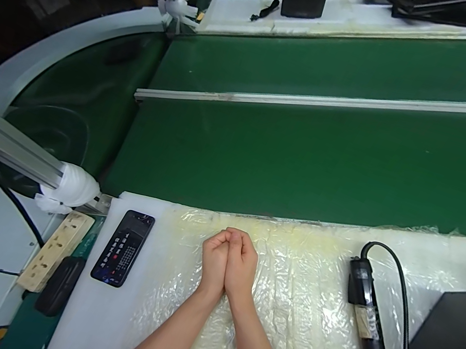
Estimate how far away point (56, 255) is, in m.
0.47
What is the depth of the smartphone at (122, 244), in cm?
47.8
